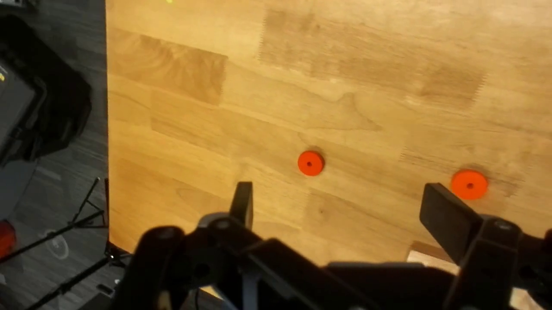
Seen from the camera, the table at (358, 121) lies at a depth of 411mm.
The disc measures 37mm across.
